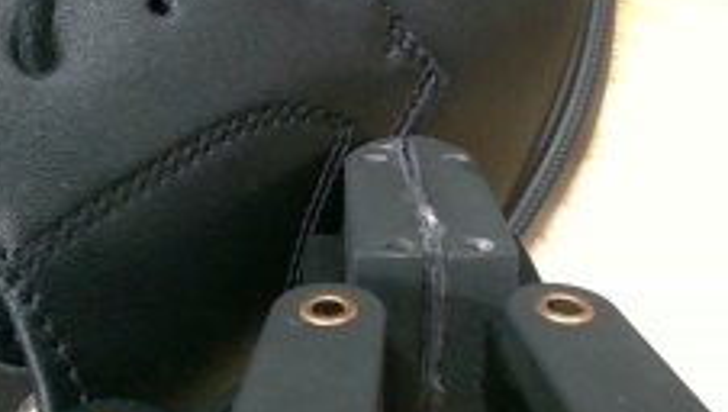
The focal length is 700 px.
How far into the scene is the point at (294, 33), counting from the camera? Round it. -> approx. 4 inches
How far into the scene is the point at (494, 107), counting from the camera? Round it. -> approx. 5 inches
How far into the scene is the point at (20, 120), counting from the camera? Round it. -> approx. 3 inches
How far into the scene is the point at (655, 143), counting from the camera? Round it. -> approx. 6 inches
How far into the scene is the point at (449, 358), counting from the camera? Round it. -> approx. 3 inches
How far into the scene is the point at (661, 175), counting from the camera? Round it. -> approx. 6 inches
